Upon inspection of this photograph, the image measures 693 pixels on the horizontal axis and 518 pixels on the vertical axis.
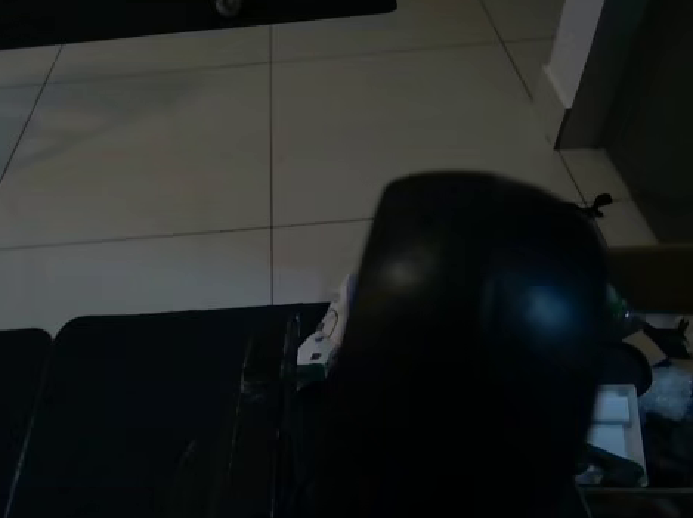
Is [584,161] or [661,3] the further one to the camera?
[584,161]

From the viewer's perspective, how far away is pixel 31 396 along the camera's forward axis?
716mm

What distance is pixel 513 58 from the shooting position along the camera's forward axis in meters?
1.211

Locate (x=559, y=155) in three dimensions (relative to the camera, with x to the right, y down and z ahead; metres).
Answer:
(0.358, -0.173, 1.008)

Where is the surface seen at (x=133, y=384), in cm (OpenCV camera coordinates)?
(-26.7, 15.8, 72.3)

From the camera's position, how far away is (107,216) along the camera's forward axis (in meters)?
0.947

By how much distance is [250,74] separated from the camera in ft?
3.949

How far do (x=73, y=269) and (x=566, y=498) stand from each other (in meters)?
0.920

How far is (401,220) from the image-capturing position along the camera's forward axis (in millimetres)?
70

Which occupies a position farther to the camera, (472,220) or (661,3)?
(661,3)

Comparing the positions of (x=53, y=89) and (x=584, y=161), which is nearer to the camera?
(x=584, y=161)

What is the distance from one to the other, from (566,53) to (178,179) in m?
0.674

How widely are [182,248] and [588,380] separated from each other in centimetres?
87.6

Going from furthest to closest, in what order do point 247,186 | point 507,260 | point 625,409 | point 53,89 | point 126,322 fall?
1. point 53,89
2. point 247,186
3. point 126,322
4. point 625,409
5. point 507,260

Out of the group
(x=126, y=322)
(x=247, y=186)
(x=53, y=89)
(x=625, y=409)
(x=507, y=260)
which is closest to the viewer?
(x=507, y=260)

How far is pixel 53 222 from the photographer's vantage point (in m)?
0.941

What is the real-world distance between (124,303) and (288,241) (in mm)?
257

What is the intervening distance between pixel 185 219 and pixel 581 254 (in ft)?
3.006

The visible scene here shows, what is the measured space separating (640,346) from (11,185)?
3.286 ft

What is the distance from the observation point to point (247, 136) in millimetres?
1067

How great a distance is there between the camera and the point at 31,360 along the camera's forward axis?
0.755 meters

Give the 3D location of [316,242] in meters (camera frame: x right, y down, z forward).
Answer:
(-0.045, -0.024, 0.892)

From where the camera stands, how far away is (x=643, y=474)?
524 millimetres
